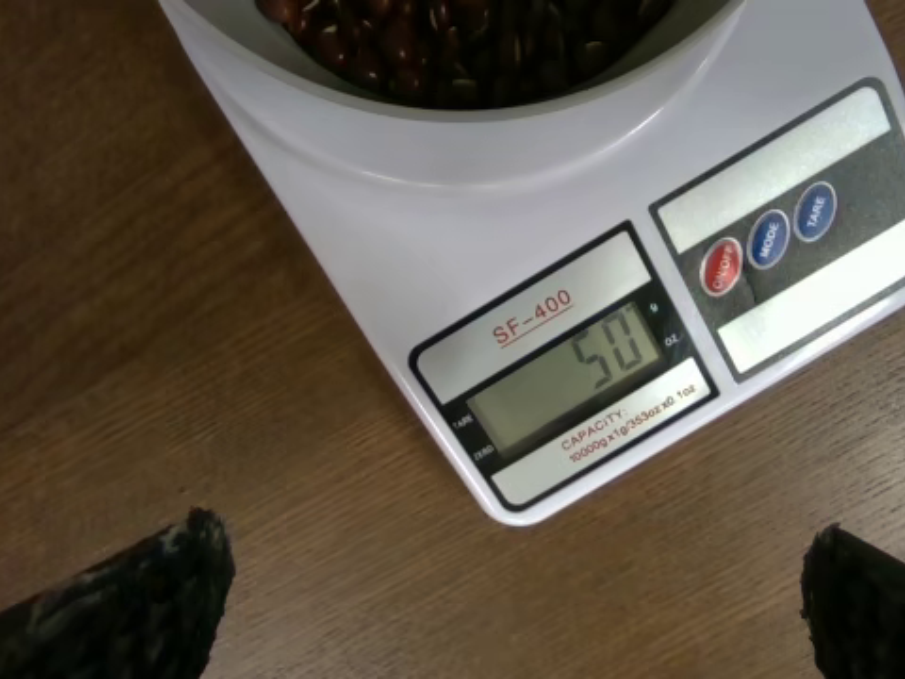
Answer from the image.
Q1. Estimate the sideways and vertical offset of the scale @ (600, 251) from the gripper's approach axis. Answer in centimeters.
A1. right: 1.9 cm and up: 2.3 cm

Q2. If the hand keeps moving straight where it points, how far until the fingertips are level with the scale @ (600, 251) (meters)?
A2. 0.082 m

